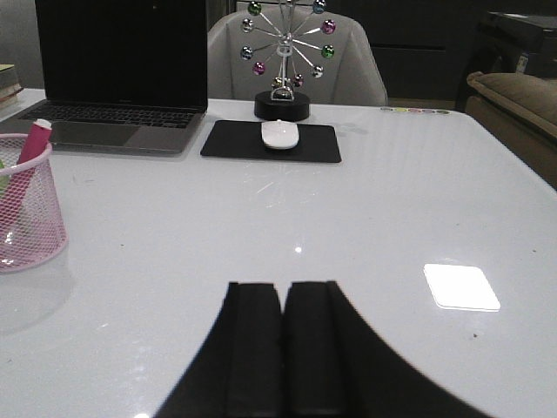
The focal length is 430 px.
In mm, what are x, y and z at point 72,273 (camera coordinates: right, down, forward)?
(-181, 67, 386)

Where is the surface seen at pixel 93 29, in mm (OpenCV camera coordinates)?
(-319, -297, 756)

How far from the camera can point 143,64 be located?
77.3 centimetres

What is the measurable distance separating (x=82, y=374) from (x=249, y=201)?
0.267 m

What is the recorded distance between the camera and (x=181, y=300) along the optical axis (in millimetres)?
360

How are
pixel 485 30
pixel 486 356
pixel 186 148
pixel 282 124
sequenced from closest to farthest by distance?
pixel 486 356 → pixel 186 148 → pixel 282 124 → pixel 485 30

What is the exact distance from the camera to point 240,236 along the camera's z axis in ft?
1.470

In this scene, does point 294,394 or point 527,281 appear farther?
point 527,281

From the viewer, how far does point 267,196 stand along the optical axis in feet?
1.726

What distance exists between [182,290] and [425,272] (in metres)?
0.226

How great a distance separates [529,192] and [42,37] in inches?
32.25

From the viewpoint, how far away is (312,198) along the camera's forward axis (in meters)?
0.524

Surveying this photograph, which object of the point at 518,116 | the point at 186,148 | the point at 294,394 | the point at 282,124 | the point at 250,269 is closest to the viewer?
the point at 294,394

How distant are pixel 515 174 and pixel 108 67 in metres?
0.693

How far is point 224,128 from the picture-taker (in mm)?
726

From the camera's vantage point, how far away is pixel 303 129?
74.1 cm

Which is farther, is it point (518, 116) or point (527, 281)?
point (518, 116)

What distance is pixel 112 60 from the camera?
2.534 ft

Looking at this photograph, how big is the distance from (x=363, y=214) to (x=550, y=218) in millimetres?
221

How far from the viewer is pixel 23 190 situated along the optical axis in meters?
0.363

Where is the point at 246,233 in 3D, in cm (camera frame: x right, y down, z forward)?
(-3.1, 3.7, 45.2)

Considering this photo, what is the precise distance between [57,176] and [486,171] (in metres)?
0.583

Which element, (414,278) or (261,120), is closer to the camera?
(414,278)
